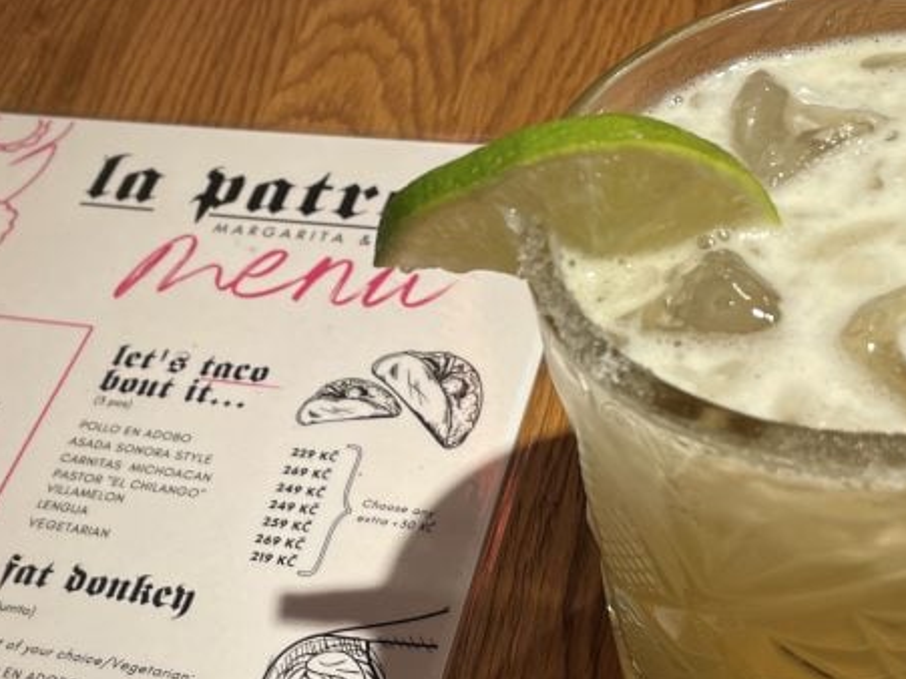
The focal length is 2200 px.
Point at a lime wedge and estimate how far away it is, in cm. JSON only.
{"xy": [571, 195], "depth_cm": 27.2}
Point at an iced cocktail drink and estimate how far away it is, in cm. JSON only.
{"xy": [902, 386], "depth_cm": 26.2}
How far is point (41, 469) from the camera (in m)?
0.37
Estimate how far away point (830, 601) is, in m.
0.26
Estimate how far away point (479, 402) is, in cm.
36.0
